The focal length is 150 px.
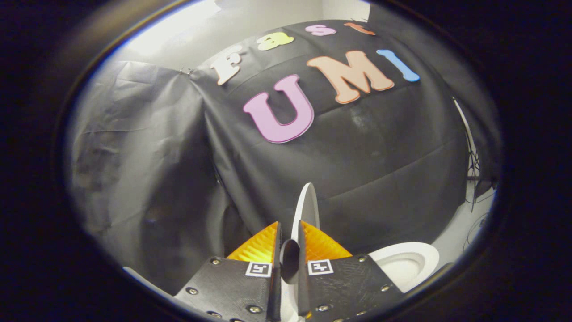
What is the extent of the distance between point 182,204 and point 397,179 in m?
0.84

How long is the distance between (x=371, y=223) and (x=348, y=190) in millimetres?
222

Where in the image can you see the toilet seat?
(404,262)

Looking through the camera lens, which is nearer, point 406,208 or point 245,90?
point 406,208

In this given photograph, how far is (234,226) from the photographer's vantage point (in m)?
0.53

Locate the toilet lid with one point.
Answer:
(306,206)

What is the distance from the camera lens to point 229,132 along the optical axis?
71.7cm

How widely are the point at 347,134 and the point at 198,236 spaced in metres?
0.71

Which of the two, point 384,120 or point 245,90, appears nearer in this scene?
point 384,120

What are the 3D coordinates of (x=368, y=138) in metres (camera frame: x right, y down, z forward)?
(0.328, -0.135, 0.534)

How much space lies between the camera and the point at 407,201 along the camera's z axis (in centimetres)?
48.9

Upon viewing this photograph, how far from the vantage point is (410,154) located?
481 mm

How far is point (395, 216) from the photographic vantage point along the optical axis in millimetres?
509

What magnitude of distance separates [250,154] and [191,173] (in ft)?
1.02

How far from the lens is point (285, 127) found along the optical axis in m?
0.64

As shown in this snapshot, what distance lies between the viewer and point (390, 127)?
498mm

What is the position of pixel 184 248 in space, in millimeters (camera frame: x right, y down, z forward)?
(-324, 289, 292)

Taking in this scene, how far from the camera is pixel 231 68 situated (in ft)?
2.07
